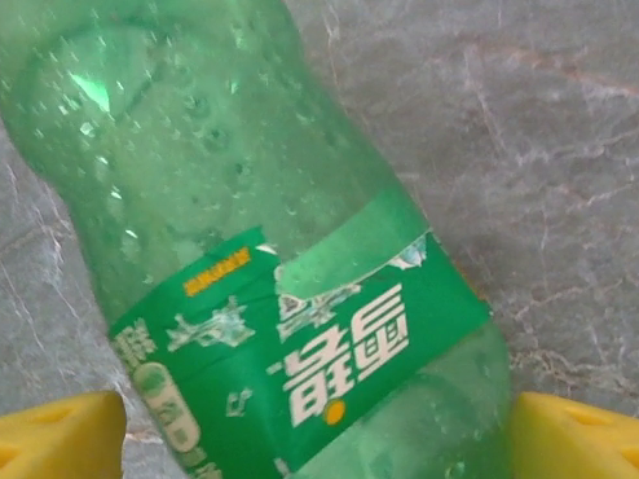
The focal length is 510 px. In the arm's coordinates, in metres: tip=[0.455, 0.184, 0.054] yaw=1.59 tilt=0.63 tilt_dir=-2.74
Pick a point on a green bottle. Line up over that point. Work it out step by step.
Green bottle: at (316, 363)
Where the gripper would land: (319, 416)
Error right in the picture ≈ 0.006 m
Error up in the picture ≈ 0.014 m
Picture right, in the arm's axes = (cos(yaw), sin(yaw)) = (cos(1.59), sin(1.59)) = (-0.019, 1.000)
Picture up, in the arm's axes = (-sin(yaw), cos(yaw)) = (-1.000, -0.019)
Move = error right * picture right + error up * picture up = 0.006 * (-0.019, 1.000) + 0.014 * (-1.000, -0.019) = (-0.014, 0.006) m
Target = tip + move = (0.455, 0.184) + (-0.014, 0.006) = (0.441, 0.190) m
Length of the move = sqrt((-0.014)^2 + 0.006^2) = 0.015 m
Lined up before moving (within 0.02 m)? 0.015 < 0.02, so yes
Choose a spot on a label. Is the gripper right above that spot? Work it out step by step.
Label: at (252, 373)
Where the gripper would land: (319, 416)
Error right in the picture ≈ -0.002 m
Error up in the picture ≈ 0.012 m
Picture right, in the arm's axes = (cos(yaw), sin(yaw)) = (cos(1.59), sin(1.59)) = (-0.019, 1.000)
Picture up, in the arm's axes = (-sin(yaw), cos(yaw)) = (-1.000, -0.019)
Move = error right * picture right + error up * picture up = -0.002 * (-0.019, 1.000) + 0.012 * (-1.000, -0.019) = (-0.012, -0.002) m
Target = tip + move = (0.455, 0.184) + (-0.012, -0.002) = (0.443, 0.182) m
Length of the move = sqrt((-0.012)^2 + (-0.002)^2) = 0.012 m
Lined up (within 0.02 m)? 0.012 < 0.02, so yes
